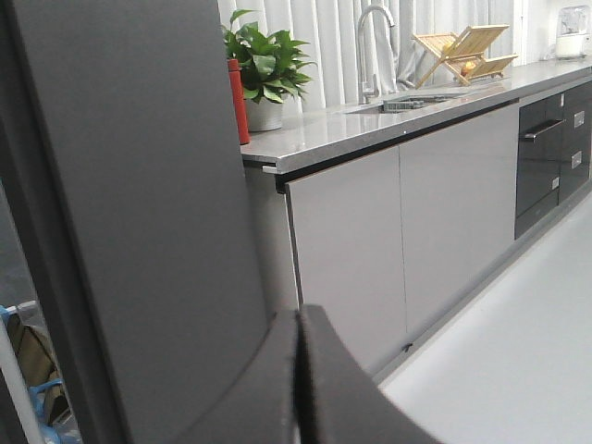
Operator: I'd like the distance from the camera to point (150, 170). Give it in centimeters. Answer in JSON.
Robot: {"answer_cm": 75}
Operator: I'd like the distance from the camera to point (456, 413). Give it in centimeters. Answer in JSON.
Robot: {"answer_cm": 155}
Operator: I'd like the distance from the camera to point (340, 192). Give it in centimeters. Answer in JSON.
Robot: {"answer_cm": 122}
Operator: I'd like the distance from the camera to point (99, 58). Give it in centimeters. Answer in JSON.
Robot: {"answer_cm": 67}
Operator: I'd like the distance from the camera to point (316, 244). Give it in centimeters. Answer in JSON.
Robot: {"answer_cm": 117}
